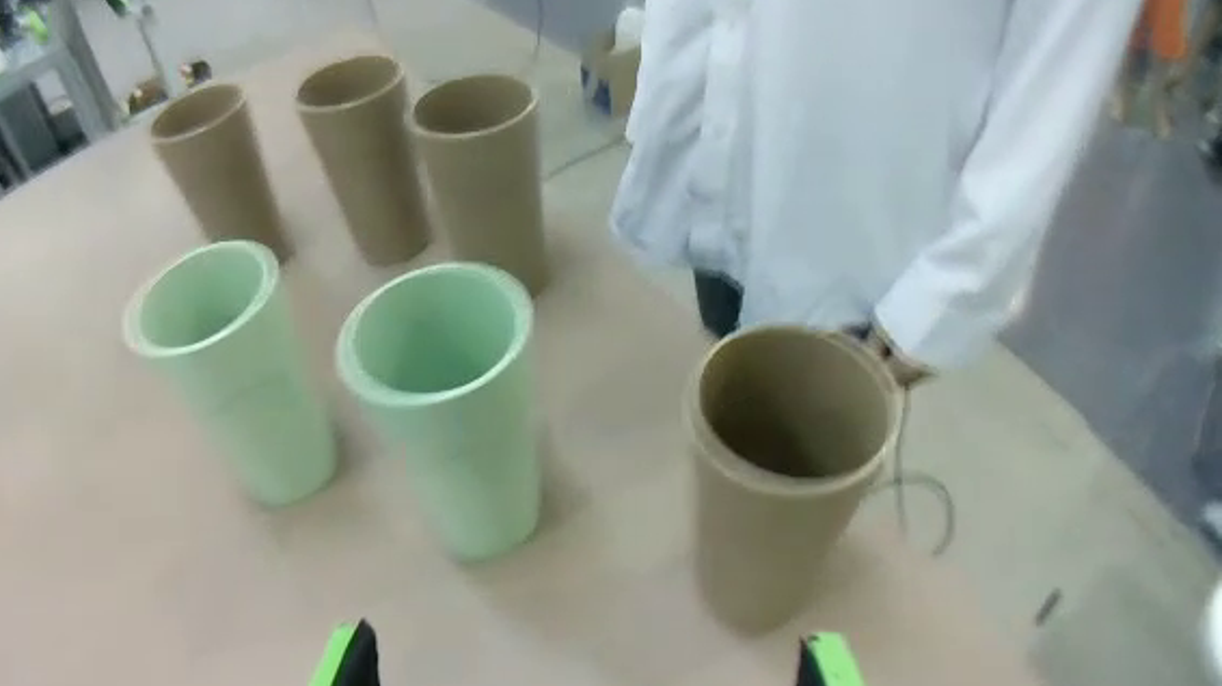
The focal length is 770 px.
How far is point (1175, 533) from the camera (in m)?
1.26
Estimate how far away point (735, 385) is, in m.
0.34
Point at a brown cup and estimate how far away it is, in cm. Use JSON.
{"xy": [240, 190], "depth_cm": 59.6}
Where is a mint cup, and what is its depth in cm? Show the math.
Position in the image: (432, 350)
Edges: (368, 415), (531, 408)
Size in the image = sqrt((531 - 368)^2 + (415 - 408)^2) = 163 px
True size: about 8.0 cm
Depth = focal length * true size / size in the image = 770 * 8.0 / 163 = 37.8 cm
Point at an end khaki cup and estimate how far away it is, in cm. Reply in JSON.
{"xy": [793, 415], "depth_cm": 35.3}
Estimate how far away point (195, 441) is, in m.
0.55
